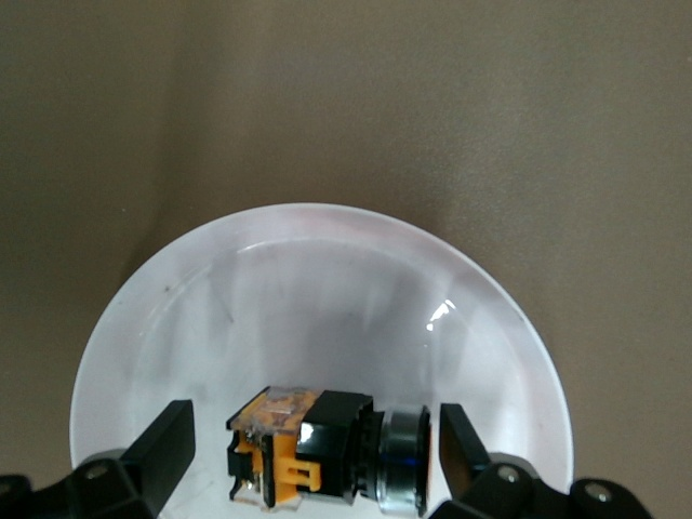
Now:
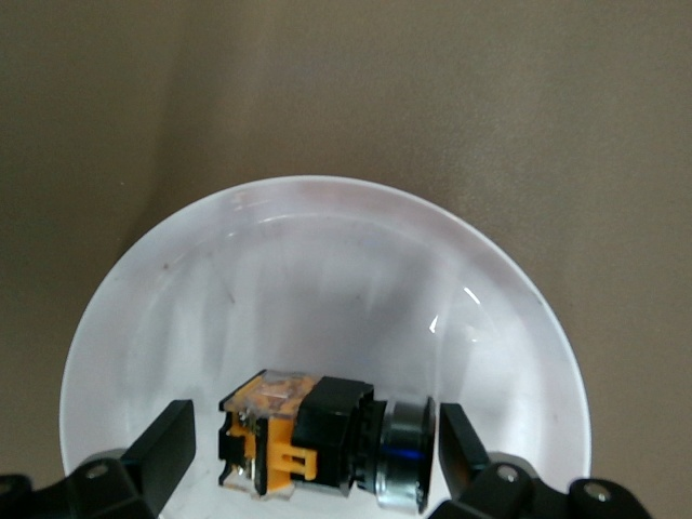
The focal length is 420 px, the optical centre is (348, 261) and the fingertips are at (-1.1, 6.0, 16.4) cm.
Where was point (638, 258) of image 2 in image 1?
[618, 272]
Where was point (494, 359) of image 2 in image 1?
[482, 370]
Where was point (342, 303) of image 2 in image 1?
[338, 320]
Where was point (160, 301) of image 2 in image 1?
[162, 321]
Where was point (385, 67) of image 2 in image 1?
[371, 94]
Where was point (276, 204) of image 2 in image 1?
[272, 229]
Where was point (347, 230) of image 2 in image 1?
[340, 253]
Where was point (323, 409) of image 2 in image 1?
[324, 422]
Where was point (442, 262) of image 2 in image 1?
[431, 280]
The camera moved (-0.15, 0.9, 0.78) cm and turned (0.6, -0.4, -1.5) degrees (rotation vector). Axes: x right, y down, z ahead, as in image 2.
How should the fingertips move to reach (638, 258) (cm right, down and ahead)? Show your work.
Same point in image 1: (618, 272)
Lens distortion: small
With the camera's turn undone = (618, 272) rotated by (-0.6, 0.4, 1.5) degrees = (622, 284)
Shift in y = 284 - 258 = 26 px
Pixels from centre = 284 - 261 = 23 px
Depth = (focal length * move down - pixels from centre * move ahead) / shift = (420 * 0.9 - 23 * 0.78) / 26 = (378 - 17.94) / 26 = 360.06 / 26 = 13.8 cm
Right of the camera = (x - centre x) * depth / focal length = (638 - 348) * 13.8 / 420 = 9.5 cm
Down from the camera = (y - centre y) * depth / focal length = (258 - 261) * 13.8 / 420 = -0.1 cm
Offset = (right, down, depth) - fingertips = (9.5, -0.1, 13.8) - (-1.1, 6.0, 16.4) = (10.6, -6.1, -2.6) cm
Between the fingers? no
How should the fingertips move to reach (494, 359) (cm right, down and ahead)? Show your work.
Same point in image 1: (482, 370)
Lens distortion: small
With the camera's turn undone = (482, 370) rotated by (-0.6, 0.4, 1.5) degrees = (483, 378)
Shift in y = 378 - 359 = 19 px
Pixels from centre = 378 - 261 = 117 px
Depth = (focal length * move down - pixels from centre * move ahead) / shift = (420 * 0.9 - 117 * 0.78) / 19 = (378 - 91.26) / 19 = 286.74 / 19 = 15.1 cm
Right of the camera = (x - centre x) * depth / focal length = (494 - 348) * 15.1 / 420 = 5.2 cm
Down from the camera = (y - centre y) * depth / focal length = (359 - 261) * 15.1 / 420 = 3.5 cm
Offset = (right, down, depth) - fingertips = (5.2, 3.5, 15.1) - (-1.1, 6.0, 16.4) = (6.3, -2.5, -1.3) cm
Between the fingers? no
